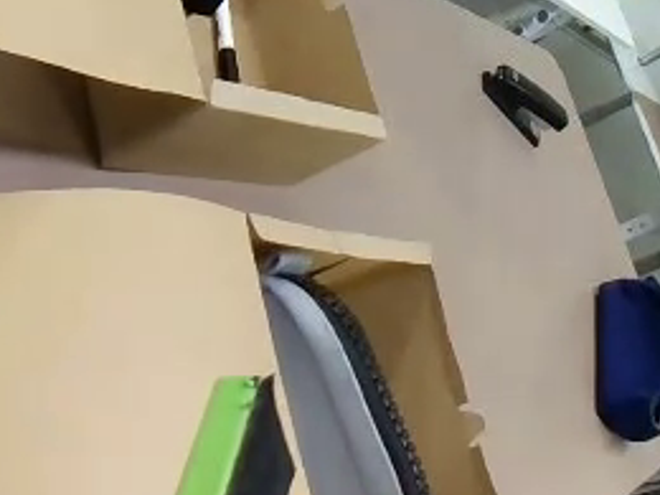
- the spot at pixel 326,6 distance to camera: 63.9 centimeters
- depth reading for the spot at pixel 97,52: 40.3 centimeters
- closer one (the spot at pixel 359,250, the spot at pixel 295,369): The spot at pixel 295,369
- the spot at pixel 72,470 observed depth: 33.7 centimeters
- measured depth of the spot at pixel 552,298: 95.7 centimeters
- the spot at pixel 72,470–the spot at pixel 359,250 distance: 26.0 centimeters
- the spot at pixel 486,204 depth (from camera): 90.9 centimeters
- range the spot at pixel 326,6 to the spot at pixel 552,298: 45.7 centimeters
